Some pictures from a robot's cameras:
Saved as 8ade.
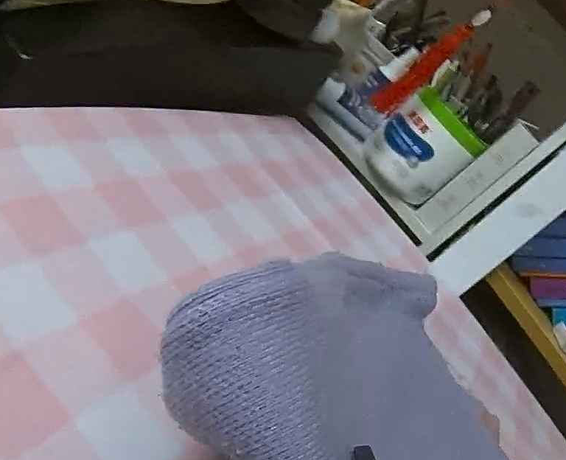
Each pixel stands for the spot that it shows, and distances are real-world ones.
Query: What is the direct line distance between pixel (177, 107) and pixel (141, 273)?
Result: Around 170 mm.
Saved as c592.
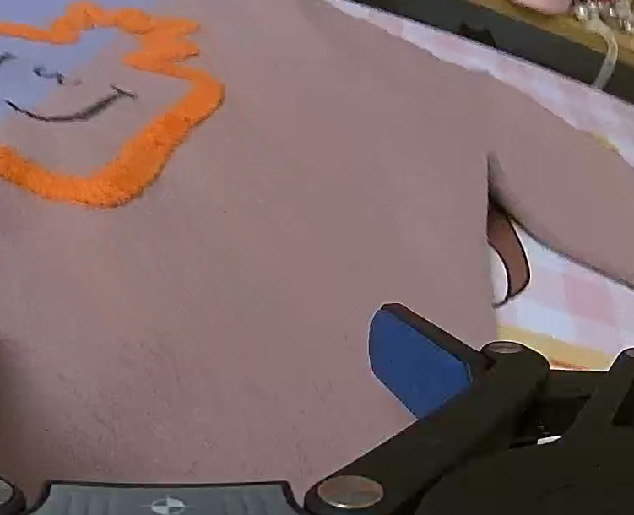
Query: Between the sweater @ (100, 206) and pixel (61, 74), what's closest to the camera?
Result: That's the sweater @ (100, 206).
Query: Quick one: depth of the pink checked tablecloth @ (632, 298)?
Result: The pink checked tablecloth @ (632, 298) sits about 260 mm away.
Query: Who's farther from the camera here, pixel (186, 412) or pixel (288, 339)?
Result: Pixel (288, 339).
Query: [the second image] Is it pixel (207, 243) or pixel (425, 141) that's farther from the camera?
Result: Pixel (425, 141) is the farther one.
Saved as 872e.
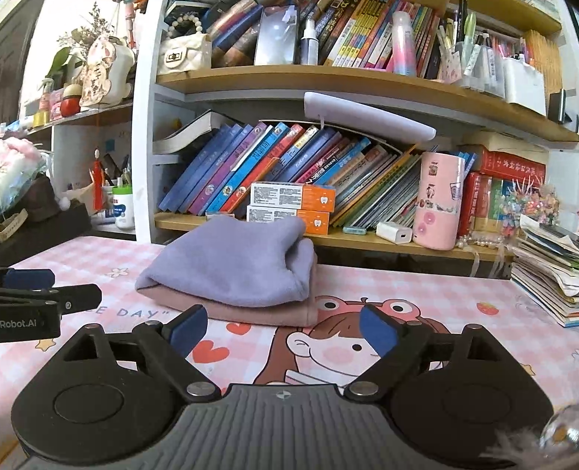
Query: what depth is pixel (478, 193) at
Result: That's 507 mm.
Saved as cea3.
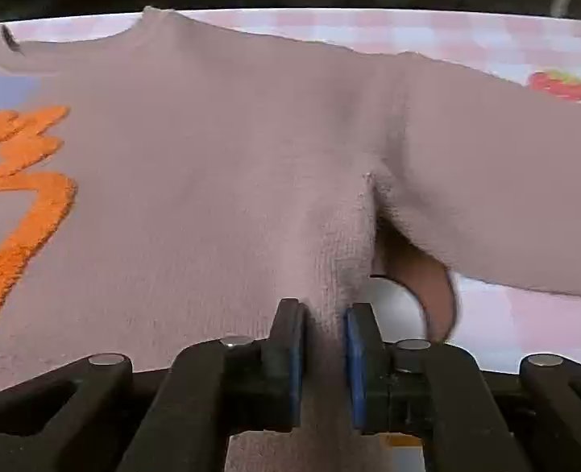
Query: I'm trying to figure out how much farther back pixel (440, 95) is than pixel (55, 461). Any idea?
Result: Looks like 172 mm.
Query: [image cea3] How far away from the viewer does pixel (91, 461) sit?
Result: The camera is 72 mm from pixel (91, 461).
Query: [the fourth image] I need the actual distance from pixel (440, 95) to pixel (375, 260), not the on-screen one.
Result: About 91 mm.
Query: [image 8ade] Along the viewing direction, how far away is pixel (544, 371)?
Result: 502 mm or so.
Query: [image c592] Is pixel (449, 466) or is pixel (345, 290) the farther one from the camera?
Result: The farther one is pixel (345, 290).
